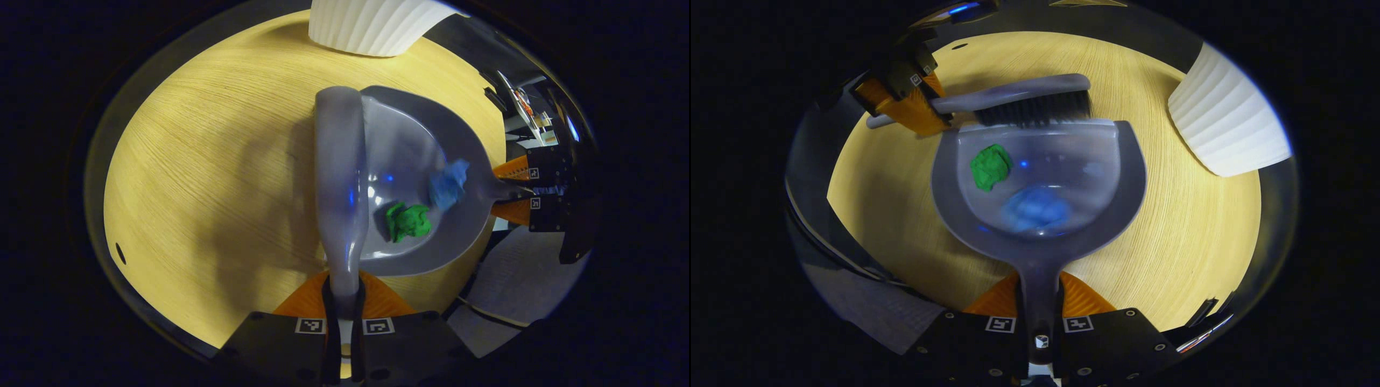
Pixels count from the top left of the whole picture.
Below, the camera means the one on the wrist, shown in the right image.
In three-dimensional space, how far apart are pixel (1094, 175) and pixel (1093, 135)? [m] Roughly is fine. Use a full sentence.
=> Taking depth into account, pixel (1094, 175) and pixel (1093, 135) are 0.05 m apart.
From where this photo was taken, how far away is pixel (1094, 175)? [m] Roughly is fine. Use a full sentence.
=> Pixel (1094, 175) sits 0.15 m from the camera.
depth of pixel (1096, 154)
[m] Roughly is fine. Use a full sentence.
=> The photo places pixel (1096, 154) at a depth of 0.15 m.
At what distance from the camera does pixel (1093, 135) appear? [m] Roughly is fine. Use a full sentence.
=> Pixel (1093, 135) appears at a camera distance of 0.15 m.
